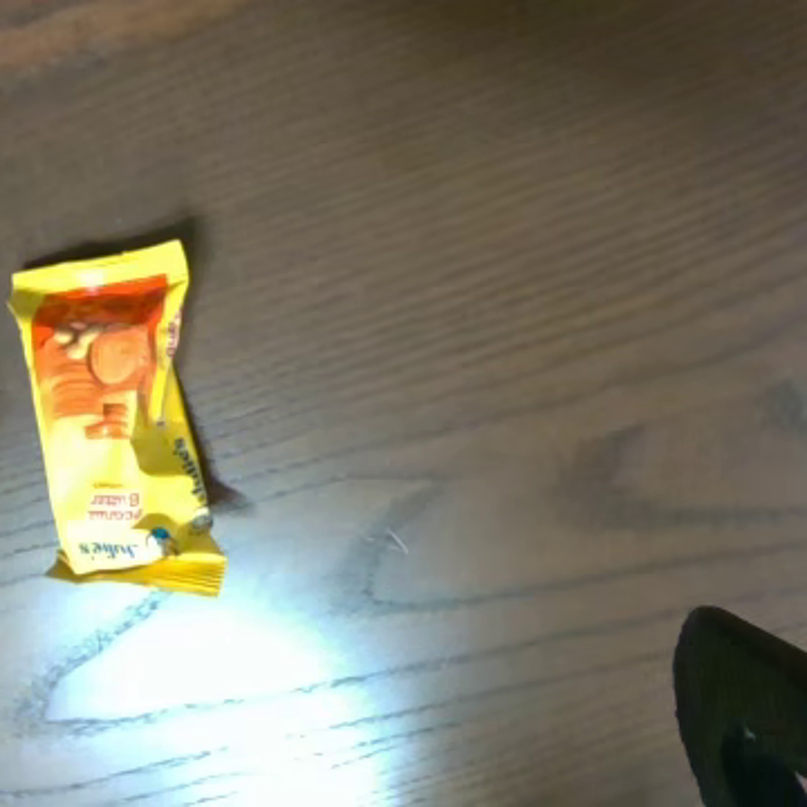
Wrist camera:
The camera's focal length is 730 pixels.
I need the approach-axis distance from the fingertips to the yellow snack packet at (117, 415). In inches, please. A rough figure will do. Around 6 in
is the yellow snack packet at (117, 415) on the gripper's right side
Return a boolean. False
